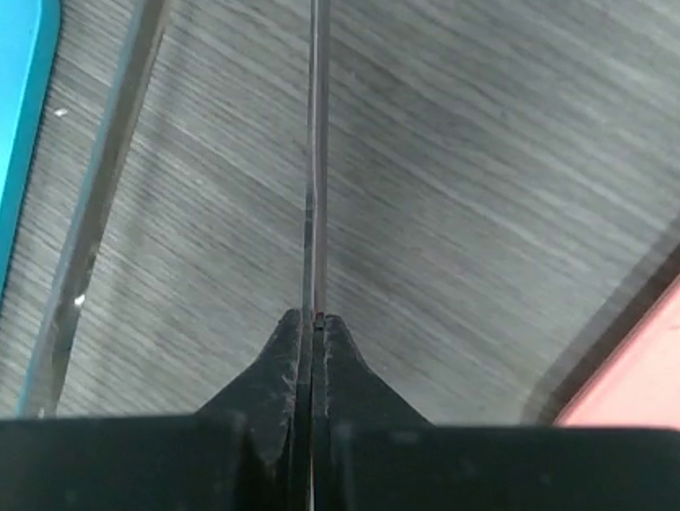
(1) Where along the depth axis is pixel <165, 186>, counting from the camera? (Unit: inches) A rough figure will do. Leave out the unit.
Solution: 7
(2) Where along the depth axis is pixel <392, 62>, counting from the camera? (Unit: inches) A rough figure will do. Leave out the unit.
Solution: 7
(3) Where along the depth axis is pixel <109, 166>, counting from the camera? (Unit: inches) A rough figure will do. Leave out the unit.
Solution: 7
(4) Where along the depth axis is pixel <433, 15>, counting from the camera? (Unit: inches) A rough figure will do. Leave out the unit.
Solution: 7
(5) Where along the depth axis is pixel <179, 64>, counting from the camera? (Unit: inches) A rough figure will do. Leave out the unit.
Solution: 7
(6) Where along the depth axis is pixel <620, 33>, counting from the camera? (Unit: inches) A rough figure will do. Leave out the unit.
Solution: 7
